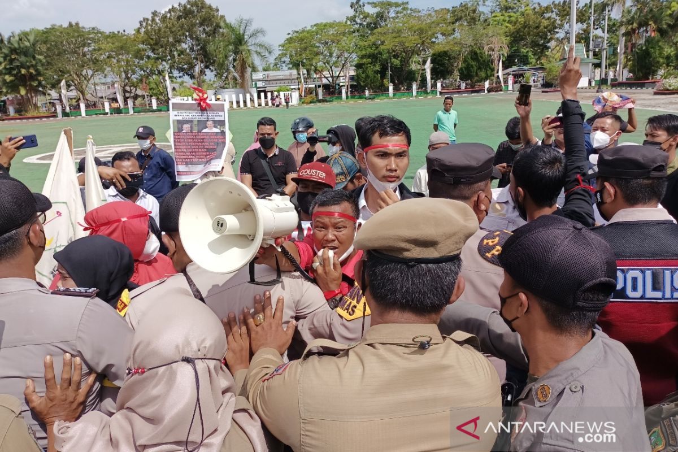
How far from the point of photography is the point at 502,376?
2.06 m

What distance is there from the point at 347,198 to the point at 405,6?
57845mm

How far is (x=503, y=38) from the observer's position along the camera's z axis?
54312mm

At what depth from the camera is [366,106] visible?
35.9 m

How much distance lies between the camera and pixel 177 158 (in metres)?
4.92

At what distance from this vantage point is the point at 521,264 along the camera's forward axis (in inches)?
61.9

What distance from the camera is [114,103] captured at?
199 ft

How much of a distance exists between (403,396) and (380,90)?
181 feet

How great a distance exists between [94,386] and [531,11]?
234ft

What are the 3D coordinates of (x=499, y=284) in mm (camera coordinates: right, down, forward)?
(726, 265, 2139)

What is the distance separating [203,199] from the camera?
6.39 ft

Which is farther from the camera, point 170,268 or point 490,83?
point 490,83

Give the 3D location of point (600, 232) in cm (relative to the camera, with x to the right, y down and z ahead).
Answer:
(120, 3, 216)

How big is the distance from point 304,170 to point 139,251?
4.96ft

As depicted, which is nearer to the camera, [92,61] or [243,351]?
[243,351]

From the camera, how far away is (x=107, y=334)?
1.80m

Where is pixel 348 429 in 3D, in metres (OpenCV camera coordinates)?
(0.03, 0.58, 1.35)

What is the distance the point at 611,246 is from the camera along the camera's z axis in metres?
2.07

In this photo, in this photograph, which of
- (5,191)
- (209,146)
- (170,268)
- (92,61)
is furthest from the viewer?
(92,61)

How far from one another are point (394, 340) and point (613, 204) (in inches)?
62.7

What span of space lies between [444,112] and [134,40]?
5287 centimetres

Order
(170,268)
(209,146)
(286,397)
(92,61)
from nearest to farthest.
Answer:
(286,397)
(170,268)
(209,146)
(92,61)
